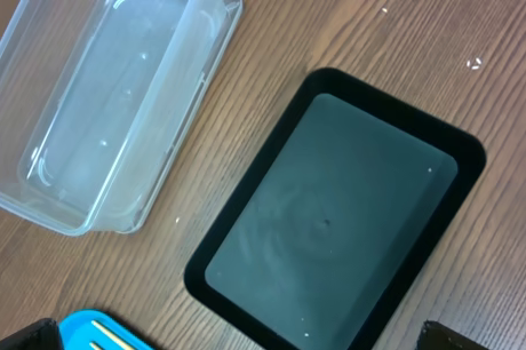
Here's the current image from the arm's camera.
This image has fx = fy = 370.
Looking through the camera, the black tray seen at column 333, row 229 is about 15.2 in away.
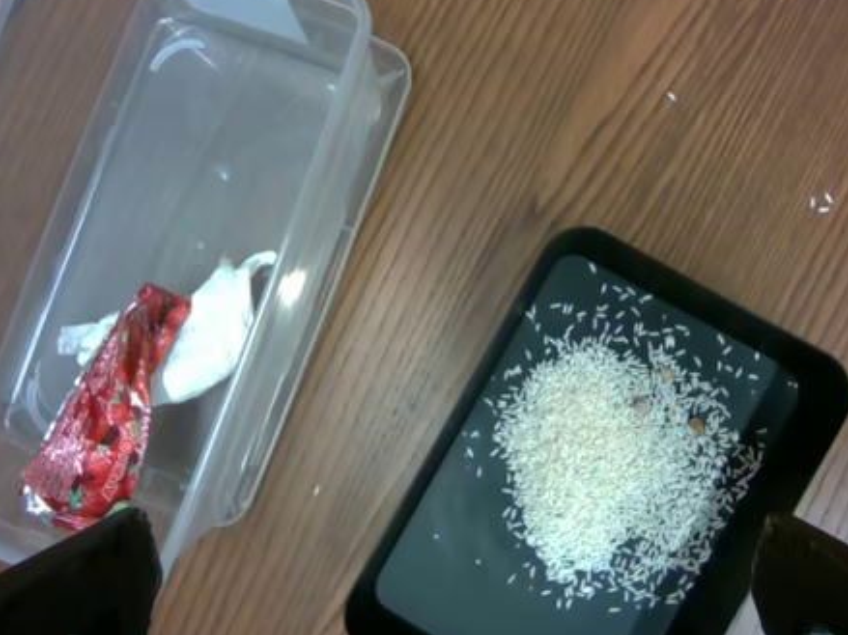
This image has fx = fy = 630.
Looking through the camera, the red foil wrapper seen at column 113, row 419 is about 13.2 in away.
